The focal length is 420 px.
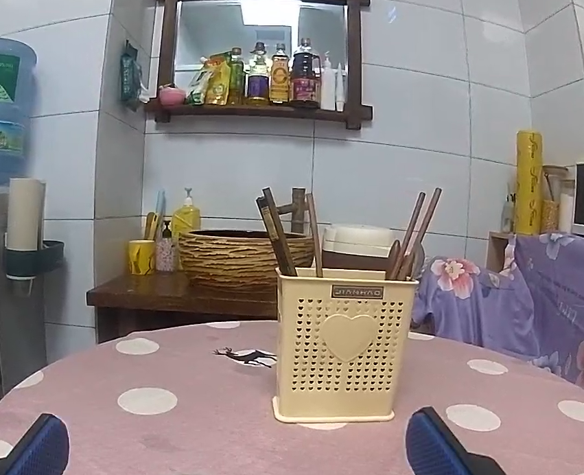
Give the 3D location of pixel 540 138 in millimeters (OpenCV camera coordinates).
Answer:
(860, -361, 1245)

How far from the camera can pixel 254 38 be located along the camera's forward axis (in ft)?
4.64

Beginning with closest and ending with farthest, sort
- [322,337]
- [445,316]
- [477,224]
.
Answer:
[322,337]
[445,316]
[477,224]

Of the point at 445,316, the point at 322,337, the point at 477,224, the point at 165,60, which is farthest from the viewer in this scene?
the point at 477,224

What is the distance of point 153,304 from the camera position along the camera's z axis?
0.98 metres

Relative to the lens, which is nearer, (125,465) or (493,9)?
(125,465)

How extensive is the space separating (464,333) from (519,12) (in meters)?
1.43

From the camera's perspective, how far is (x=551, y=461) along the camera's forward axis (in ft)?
1.06

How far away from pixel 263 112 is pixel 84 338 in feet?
2.96

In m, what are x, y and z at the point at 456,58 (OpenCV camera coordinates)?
(0.647, -0.700, 1.441)

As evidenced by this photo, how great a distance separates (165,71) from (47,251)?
0.81 m

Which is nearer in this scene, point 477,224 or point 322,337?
point 322,337

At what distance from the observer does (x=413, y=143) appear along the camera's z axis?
1455mm

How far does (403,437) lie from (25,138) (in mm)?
1098

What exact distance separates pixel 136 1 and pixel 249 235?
88.8 centimetres

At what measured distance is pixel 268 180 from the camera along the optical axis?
1.44m

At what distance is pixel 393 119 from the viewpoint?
1.45 metres

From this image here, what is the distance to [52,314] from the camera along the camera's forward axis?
1032 millimetres

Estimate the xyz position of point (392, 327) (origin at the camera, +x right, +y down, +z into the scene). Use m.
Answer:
(0.103, 0.088, 0.409)

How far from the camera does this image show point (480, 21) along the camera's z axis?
1433 millimetres

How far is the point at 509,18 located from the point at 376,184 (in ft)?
3.26

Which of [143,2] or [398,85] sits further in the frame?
[398,85]

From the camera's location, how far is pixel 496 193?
1.48m
